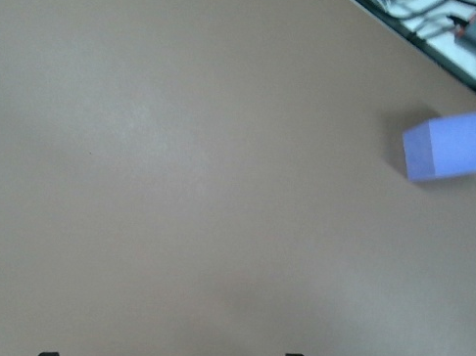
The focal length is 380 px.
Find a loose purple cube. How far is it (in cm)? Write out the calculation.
Pixel: (449, 146)
Endpoints: (443, 117), (452, 176)
Apparent size = √((452 - 443)² + (176 - 117)²) = 60 px
Actual size ≈ 6.4 cm
Distance = focal length × actual size / apparent size = 380 × 6.4 / 60 = 40.5 cm
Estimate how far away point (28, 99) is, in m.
0.490
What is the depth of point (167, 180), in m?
0.483
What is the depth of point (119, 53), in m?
0.480
